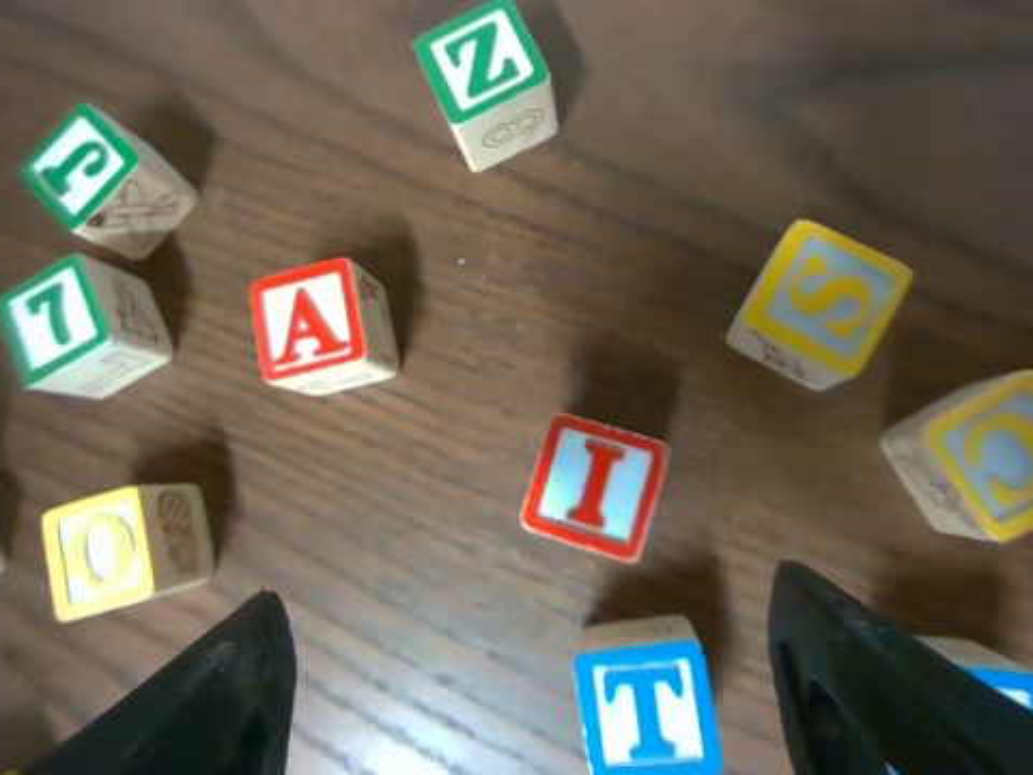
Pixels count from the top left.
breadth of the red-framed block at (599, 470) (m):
0.030
